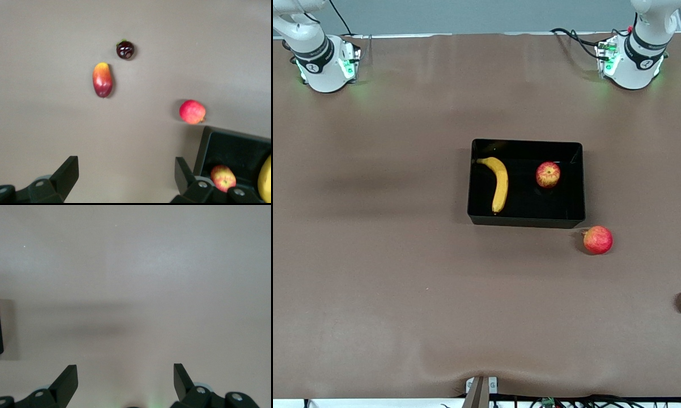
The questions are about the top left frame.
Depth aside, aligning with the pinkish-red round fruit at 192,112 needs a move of 0.177 metres to the right and 0.007 metres up.
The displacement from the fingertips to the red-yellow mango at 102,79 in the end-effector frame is 0.106 metres to the left, 0.109 metres up and 0.397 metres forward.
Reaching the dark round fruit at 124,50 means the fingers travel 0.028 metres to the left, 0.201 metres up and 0.387 metres forward.
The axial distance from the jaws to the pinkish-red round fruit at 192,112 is 0.332 metres.
